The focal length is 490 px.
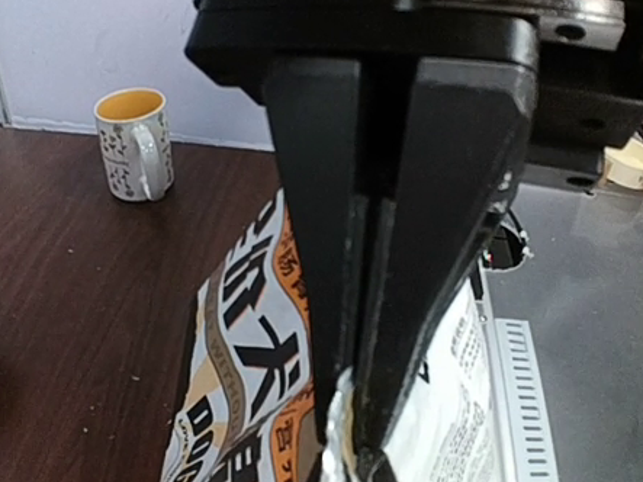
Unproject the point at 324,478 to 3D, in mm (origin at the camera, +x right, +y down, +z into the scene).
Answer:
(0, 42, 79)

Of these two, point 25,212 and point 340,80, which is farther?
point 25,212

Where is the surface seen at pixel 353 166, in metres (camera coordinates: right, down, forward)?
(0.006, -0.013, 0.086)

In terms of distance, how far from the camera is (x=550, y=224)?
61.2 centimetres

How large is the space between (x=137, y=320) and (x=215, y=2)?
1.362ft

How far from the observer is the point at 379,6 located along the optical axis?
0.082 meters

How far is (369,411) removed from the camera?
9.4cm

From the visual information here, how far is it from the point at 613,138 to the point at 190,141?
28.34 inches

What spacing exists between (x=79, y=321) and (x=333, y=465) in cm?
44.2

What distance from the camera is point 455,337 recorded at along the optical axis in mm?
189

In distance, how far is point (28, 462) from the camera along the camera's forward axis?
333 mm

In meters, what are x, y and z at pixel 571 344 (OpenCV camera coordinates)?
(0.262, 0.112, 0.462)

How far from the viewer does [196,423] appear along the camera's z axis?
24.4cm

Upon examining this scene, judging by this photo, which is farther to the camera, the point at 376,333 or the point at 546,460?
the point at 546,460

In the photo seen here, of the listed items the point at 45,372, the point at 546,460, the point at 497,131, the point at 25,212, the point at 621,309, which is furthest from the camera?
the point at 25,212

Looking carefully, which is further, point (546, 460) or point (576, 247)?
point (576, 247)

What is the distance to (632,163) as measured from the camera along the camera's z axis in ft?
2.157

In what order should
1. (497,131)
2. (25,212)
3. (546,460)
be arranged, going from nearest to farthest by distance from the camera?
(497,131) → (546,460) → (25,212)

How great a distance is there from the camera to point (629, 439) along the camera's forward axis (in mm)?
377

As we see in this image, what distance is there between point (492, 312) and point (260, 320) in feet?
1.156

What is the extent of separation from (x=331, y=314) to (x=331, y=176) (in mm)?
26

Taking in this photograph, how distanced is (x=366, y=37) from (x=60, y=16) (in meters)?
0.762

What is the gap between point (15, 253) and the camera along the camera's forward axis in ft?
1.653
